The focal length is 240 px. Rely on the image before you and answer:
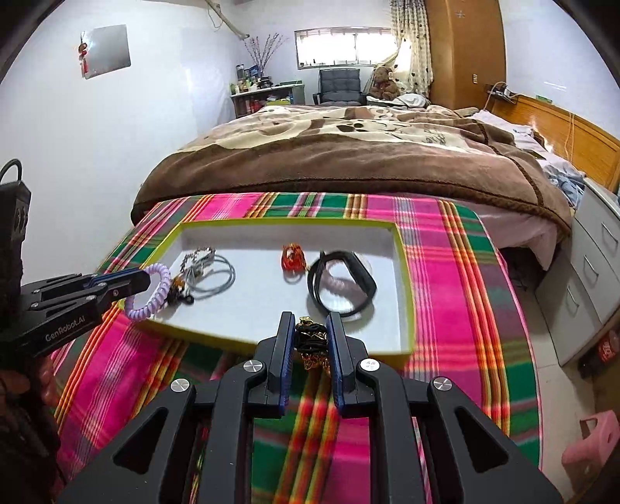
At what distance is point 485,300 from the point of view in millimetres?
192

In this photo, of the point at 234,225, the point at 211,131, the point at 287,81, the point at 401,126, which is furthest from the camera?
the point at 287,81

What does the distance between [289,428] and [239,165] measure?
725 millimetres

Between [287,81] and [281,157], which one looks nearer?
[281,157]

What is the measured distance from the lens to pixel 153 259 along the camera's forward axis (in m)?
0.248

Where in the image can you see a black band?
[341,283]

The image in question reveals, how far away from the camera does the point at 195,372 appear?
17.3cm

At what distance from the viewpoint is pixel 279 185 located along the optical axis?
0.650 metres

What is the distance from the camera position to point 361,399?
6.3 centimetres

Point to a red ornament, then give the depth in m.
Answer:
(293, 258), 0.247 m

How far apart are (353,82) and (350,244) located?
2.655 m

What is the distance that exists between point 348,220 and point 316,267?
73 millimetres

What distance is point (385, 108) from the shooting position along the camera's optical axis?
114.7 cm

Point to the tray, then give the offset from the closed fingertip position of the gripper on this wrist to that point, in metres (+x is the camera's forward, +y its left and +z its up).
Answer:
(405,279), offset (0.066, -0.083, 0.020)

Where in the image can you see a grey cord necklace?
(217, 277)

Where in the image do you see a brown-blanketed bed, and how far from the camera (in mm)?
(349, 155), 668 mm

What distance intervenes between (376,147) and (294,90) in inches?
82.50

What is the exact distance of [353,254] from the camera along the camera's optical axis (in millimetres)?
213

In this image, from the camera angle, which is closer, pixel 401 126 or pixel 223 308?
pixel 223 308

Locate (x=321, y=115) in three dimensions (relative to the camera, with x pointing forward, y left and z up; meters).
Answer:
(1.139, -0.075, 0.794)

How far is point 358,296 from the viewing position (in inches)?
8.53

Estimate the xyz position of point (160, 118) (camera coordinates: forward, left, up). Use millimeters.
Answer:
(1317, 1124, 1075)
